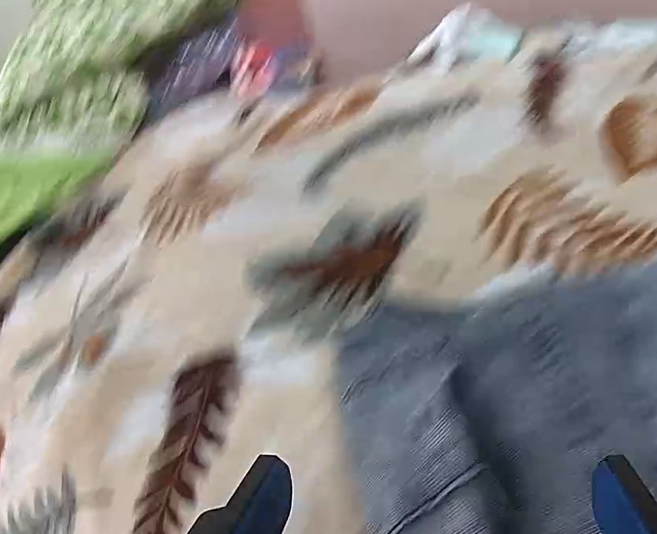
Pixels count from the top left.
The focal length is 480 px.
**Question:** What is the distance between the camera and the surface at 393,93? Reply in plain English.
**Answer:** The range from the camera to the surface at 393,93 is 549mm.

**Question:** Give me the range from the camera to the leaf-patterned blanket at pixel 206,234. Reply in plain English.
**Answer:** Looking through the camera, the leaf-patterned blanket at pixel 206,234 is about 443mm away.

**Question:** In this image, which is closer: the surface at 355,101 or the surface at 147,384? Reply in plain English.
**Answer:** When the surface at 355,101 and the surface at 147,384 are compared by distance to the camera, the closer is the surface at 147,384.

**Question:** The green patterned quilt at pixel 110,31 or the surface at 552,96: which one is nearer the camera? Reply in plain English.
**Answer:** When the green patterned quilt at pixel 110,31 and the surface at 552,96 are compared by distance to the camera, the closer is the surface at 552,96.

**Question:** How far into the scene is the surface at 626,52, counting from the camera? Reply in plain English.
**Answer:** The camera is separated from the surface at 626,52 by 501mm.

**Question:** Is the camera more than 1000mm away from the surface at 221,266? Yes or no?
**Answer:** No

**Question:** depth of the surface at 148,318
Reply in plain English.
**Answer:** The z-distance from the camera to the surface at 148,318 is 384mm.

